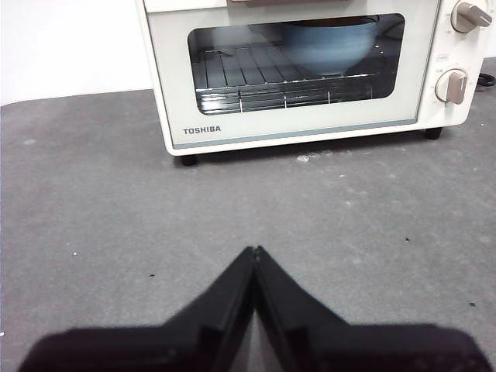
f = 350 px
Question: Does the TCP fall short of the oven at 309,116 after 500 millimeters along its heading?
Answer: no

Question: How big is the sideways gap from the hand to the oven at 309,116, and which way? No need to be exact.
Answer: 6 centimeters right

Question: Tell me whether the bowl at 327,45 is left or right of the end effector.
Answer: right

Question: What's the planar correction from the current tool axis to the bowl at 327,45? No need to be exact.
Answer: 7 centimeters right, 8 centimeters up

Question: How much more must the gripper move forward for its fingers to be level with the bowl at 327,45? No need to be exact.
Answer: 28 centimeters

